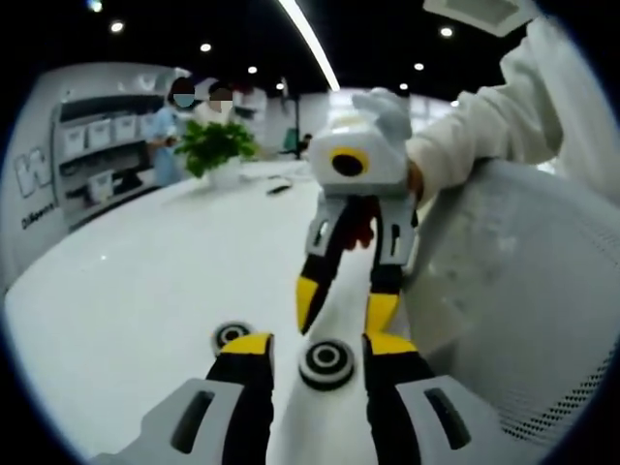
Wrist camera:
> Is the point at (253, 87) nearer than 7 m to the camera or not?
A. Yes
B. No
A.
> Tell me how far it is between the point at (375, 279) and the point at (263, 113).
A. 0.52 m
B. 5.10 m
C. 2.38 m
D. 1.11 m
B.
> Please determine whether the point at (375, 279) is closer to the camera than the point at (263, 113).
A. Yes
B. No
A.
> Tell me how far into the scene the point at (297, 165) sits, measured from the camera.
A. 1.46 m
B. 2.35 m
A.
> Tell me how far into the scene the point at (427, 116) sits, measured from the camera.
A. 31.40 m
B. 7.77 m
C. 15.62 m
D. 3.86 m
D.
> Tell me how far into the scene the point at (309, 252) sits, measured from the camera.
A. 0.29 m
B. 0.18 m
B.
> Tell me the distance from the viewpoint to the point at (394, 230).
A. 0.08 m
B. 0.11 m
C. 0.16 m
C.
